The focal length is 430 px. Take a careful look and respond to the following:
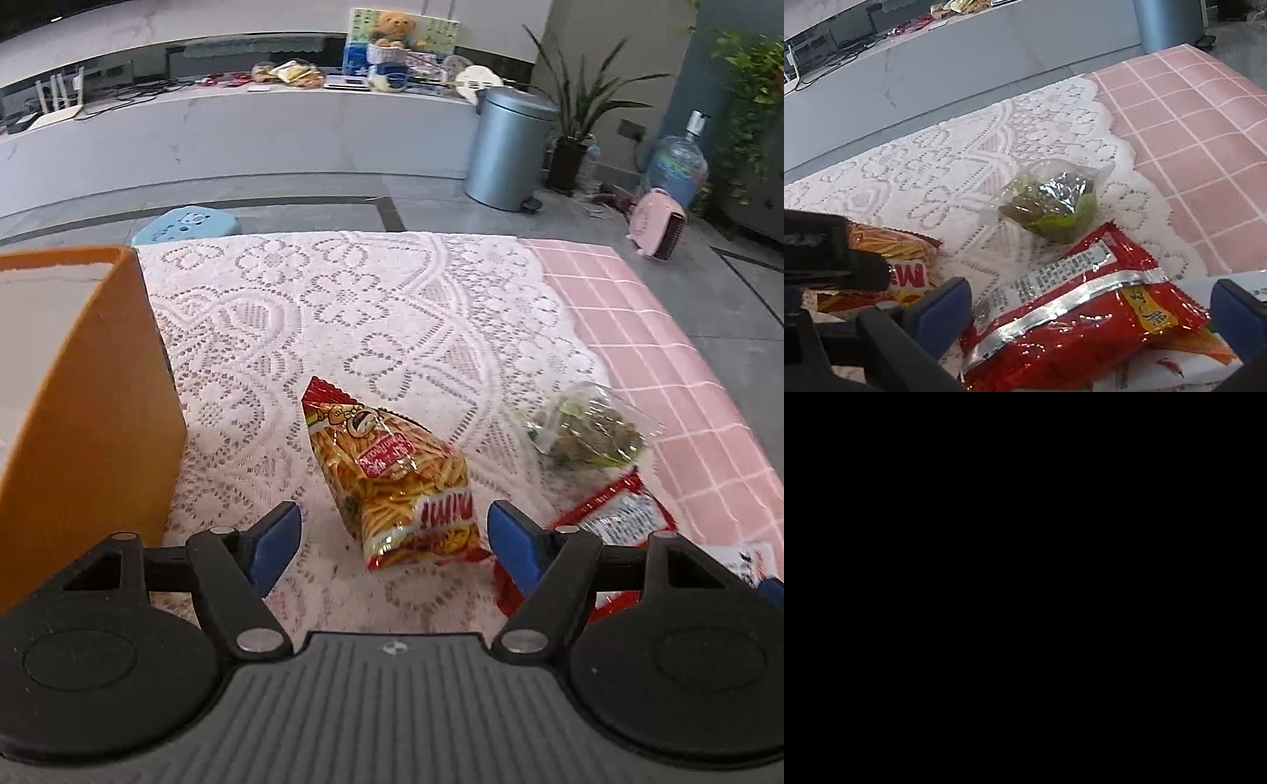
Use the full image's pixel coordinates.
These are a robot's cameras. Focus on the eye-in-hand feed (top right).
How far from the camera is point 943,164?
40.1cm

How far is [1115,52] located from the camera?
156.8 cm

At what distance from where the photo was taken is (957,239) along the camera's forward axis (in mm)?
303

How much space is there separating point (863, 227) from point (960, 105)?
55.01 inches

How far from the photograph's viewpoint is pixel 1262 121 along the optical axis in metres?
0.30

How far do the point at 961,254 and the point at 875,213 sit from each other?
12.2 centimetres

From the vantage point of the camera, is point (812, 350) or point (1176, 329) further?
point (1176, 329)

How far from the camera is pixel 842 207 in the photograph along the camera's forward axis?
1.302 ft

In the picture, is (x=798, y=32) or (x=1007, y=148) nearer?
(x=1007, y=148)

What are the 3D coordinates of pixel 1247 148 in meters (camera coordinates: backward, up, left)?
(-0.280, 0.034, -0.158)

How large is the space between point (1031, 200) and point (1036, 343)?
8.9cm

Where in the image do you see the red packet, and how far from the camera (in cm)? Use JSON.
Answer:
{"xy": [1082, 323], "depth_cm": 18.0}

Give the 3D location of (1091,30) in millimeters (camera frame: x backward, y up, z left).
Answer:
(-1512, 617, -233)

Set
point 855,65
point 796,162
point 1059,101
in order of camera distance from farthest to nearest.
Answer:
point 796,162, point 855,65, point 1059,101

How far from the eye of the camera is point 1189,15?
1324 millimetres

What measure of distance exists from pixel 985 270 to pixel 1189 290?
0.418 feet

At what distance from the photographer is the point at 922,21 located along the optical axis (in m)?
1.66

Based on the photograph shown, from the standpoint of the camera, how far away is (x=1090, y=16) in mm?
1482
